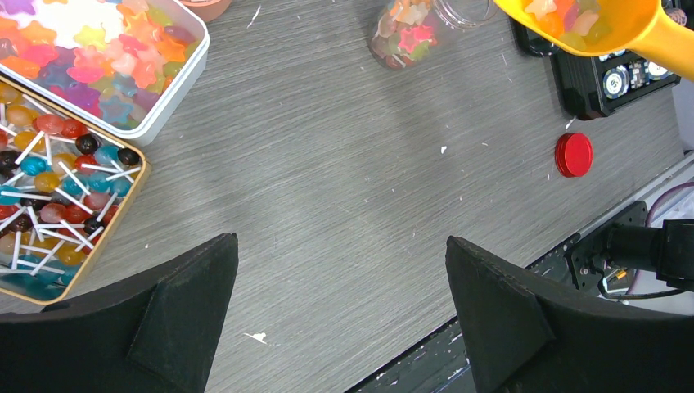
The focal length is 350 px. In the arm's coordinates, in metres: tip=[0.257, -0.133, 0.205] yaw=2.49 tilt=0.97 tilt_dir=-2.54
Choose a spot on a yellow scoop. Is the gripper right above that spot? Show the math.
Yellow scoop: pixel (646, 33)
Spot straight below the gripper: (257, 224)
Error right in the picture ≈ 0.214 m
Error up in the picture ≈ 0.129 m
Picture right, in the arm's axes = (cos(yaw), sin(yaw)) = (cos(2.49), sin(2.49)) = (-0.795, 0.606)
Picture up, in the arm's axes = (-sin(yaw), cos(yaw)) = (-0.606, -0.795)
Move = error right · picture right + error up · picture up = 0.214 · (-0.795, 0.606) + 0.129 · (-0.606, -0.795) = (-0.248, 0.027) m
Target = tip + move = (0.257, -0.133) + (-0.248, 0.027) = (0.009, -0.106) m
Distance to move = √((-0.248)² + 0.027²) = 0.249 m
Lined up (within 0.02 m)? 0.249 ≥ 0.02, so no
